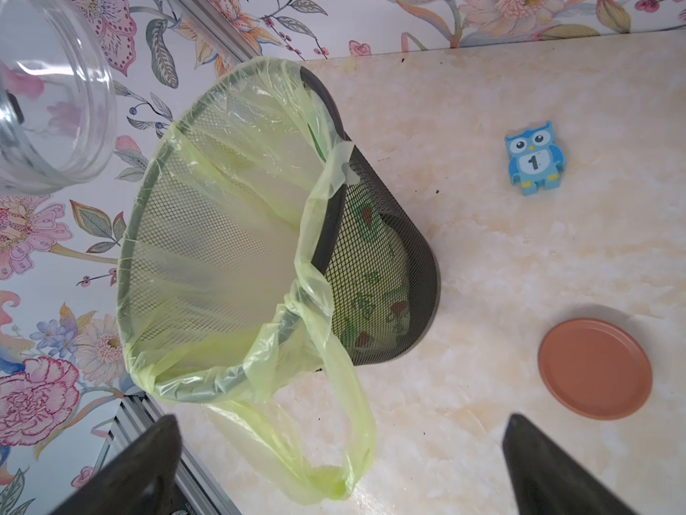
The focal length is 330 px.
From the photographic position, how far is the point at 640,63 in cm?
34.6

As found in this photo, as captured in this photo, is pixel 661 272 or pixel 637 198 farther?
pixel 637 198

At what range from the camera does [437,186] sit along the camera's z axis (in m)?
0.436

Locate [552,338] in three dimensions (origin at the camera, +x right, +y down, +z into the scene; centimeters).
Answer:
(20.0, 7.2, 31.5)

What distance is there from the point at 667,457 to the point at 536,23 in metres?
0.430

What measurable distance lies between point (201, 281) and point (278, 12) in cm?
47.1

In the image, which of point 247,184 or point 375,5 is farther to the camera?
point 375,5

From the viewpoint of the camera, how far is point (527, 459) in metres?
0.087

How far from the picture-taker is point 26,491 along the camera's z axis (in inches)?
24.24

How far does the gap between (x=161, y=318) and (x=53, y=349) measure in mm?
499

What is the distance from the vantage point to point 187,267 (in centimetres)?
30.4

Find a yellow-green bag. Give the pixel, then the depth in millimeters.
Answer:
(248,138), 298 millimeters

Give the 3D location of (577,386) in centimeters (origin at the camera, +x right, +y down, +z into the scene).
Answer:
(21.0, 10.8, 29.7)

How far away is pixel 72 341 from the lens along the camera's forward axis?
61.1 centimetres

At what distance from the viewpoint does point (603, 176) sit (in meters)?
0.339

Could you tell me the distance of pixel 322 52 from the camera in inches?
23.65

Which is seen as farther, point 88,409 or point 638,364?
point 88,409

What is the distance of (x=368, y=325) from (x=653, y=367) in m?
0.253
